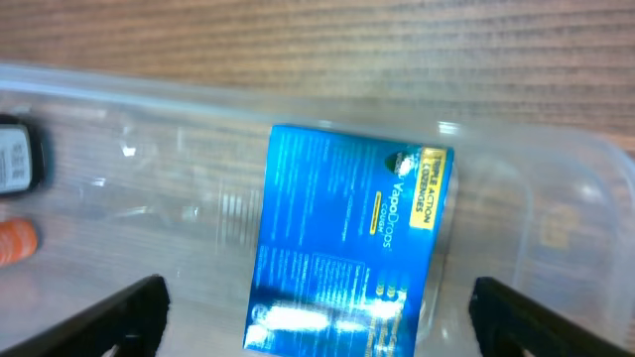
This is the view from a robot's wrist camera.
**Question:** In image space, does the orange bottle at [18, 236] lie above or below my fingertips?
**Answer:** above

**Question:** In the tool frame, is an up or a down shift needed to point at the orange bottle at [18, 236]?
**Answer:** down

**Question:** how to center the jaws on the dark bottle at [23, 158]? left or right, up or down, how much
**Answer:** left: 7.1 in, up: 0.0 in

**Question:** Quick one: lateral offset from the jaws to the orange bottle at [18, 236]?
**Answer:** left: 7.6 in

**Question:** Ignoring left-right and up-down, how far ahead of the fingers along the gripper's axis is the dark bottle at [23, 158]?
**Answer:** 4.3 in

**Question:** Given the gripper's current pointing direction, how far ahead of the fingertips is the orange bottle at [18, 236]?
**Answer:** 3.9 in

